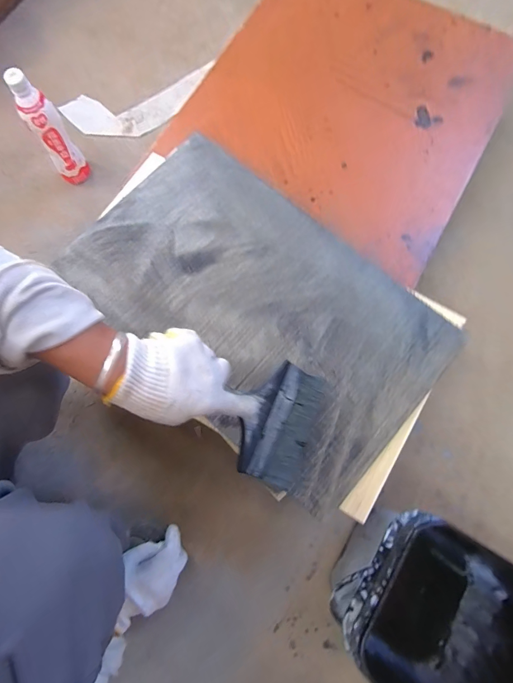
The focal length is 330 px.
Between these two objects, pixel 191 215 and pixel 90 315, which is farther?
pixel 191 215

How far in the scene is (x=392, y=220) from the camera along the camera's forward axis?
0.625 meters

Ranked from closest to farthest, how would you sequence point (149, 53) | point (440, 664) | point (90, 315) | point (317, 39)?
point (90, 315), point (440, 664), point (317, 39), point (149, 53)

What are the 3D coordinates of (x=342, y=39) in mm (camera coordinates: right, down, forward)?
(170, -597, 742)

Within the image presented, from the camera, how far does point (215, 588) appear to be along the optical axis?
0.516m

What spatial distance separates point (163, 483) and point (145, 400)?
0.320 metres

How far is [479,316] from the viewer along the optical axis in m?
0.690

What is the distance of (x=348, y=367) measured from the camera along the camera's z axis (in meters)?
0.496

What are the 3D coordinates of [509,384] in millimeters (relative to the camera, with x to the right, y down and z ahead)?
(486, 91, 650)

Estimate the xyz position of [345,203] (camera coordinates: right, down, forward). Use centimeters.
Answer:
(16.0, -24.3, 63.9)

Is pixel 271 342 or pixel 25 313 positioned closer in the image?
pixel 25 313

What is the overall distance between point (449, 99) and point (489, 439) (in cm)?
66.8

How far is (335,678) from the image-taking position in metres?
0.482

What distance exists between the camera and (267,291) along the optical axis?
1.738 feet

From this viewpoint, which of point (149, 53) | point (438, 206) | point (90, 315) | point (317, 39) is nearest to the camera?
point (90, 315)

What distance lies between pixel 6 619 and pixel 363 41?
40.22 inches

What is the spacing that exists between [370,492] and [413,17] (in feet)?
3.136

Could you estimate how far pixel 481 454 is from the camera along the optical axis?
60.6 centimetres

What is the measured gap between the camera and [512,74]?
731 mm

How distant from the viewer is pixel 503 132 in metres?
0.795

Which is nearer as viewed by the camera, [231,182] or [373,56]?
[231,182]

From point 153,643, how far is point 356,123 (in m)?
1.001

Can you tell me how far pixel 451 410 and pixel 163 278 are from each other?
0.578m
